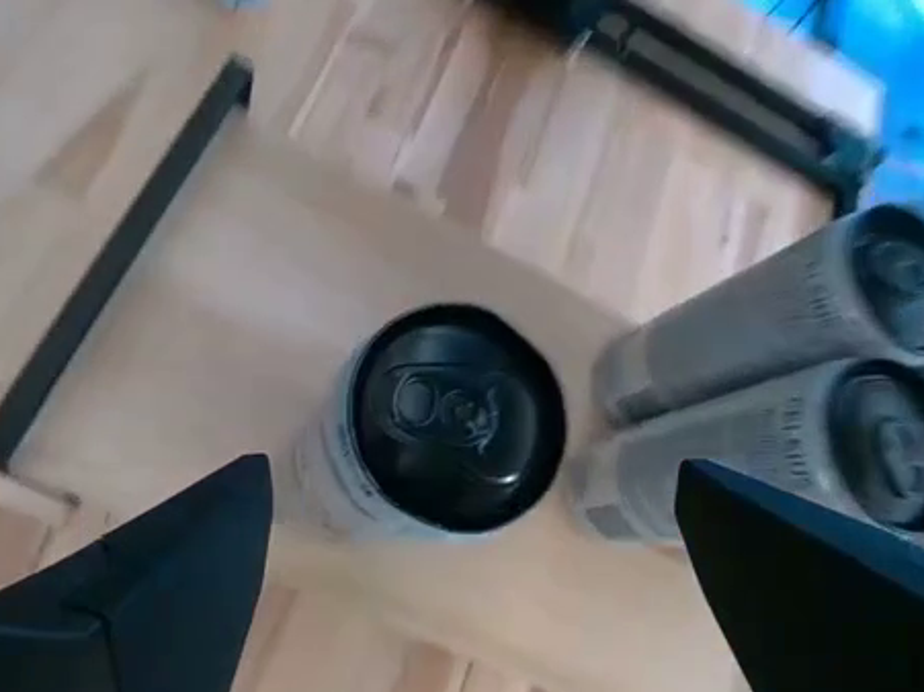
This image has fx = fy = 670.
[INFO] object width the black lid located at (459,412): 5.2 cm
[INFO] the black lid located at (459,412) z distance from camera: 15.4 cm
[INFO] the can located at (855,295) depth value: 21.0 cm
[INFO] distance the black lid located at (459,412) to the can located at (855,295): 14.5 cm
